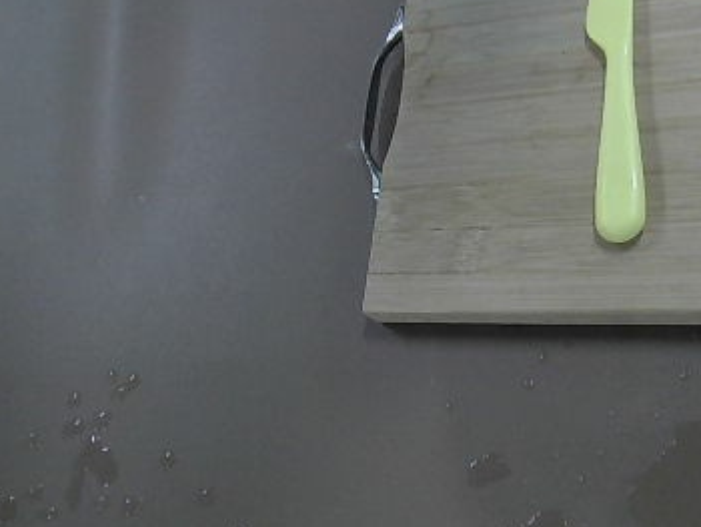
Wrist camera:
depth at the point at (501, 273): 420 millimeters.
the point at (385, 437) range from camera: 439 millimeters.
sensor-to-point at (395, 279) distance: 447 millimeters.
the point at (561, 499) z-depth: 389 millimeters.
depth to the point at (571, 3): 450 millimeters.
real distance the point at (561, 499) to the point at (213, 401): 198 millimeters.
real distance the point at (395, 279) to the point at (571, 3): 159 millimeters.
